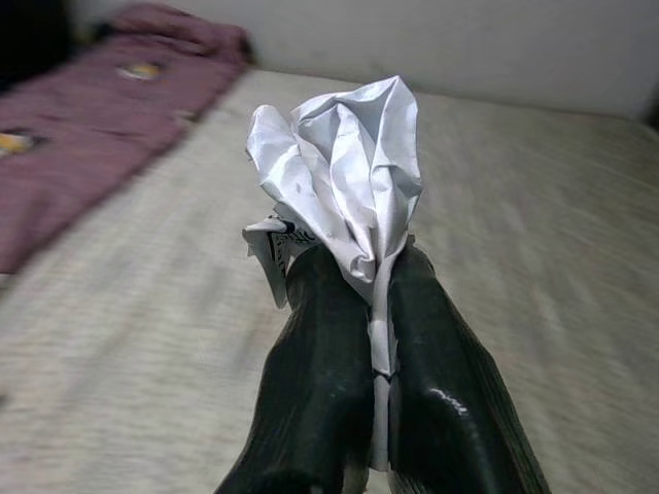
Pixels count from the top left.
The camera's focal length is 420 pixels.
Input: Camera distance of the surface at (340,157)?
[A] 2.3 in
[B] 3.7 in
Output: B
Input: Camera distance of the surface at (173,198)?
[A] 62.9 in
[B] 29.0 in
Output: B
Input: Camera distance of the surface at (403,345)?
[A] 2.5 in
[B] 1.3 in
[C] 0.7 in
Output: A
Input: Camera distance of the surface at (61,352)?
[A] 5.8 in
[B] 12.8 in
[C] 19.0 in
[D] 8.6 in
Output: C
Input: Camera distance of the surface at (627,343)?
[A] 14.7 in
[B] 22.6 in
[C] 34.9 in
[D] 9.5 in
Output: B
Input: Camera distance of the surface at (434,338)?
[A] 1.4 in
[B] 2.4 in
Output: B
Input: Estimate how far from the lens the surface at (465,202) is.
[A] 32.2 in
[B] 54.0 in
Output: A
Input: Quick check: how far is the surface at (627,343) from the surface at (403,345)?
[A] 46.7 in
[B] 26.0 in
Output: B
